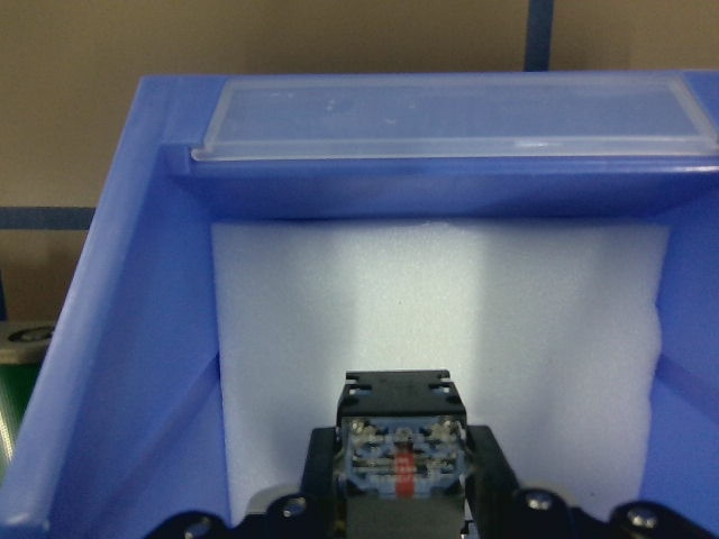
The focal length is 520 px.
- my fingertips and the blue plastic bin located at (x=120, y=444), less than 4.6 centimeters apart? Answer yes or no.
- No
